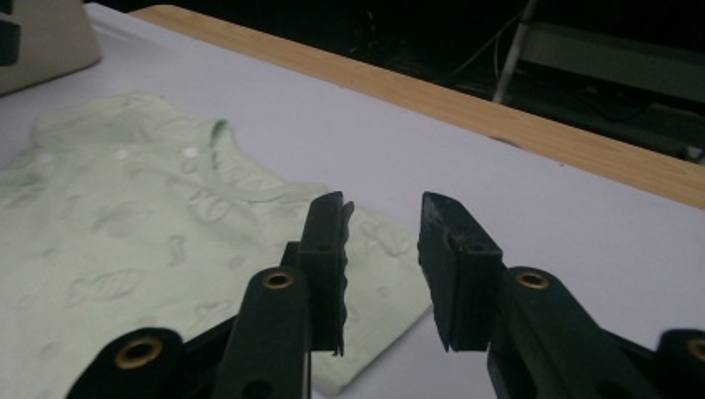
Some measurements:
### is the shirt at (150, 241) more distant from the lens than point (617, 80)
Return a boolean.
False

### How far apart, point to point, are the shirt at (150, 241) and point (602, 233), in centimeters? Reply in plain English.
The distance from the shirt at (150, 241) to point (602, 233) is 27.0 centimeters.

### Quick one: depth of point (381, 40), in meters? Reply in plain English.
Measured from the camera, point (381, 40) is 1.810 meters away.

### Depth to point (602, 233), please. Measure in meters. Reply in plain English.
Point (602, 233) sits 0.223 meters from the camera.

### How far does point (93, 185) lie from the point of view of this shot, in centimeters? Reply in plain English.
Relative to the camera, point (93, 185) sits at a depth of 23.6 centimeters.

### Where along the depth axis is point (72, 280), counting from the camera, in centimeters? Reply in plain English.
Point (72, 280) is at a depth of 18.1 centimeters.

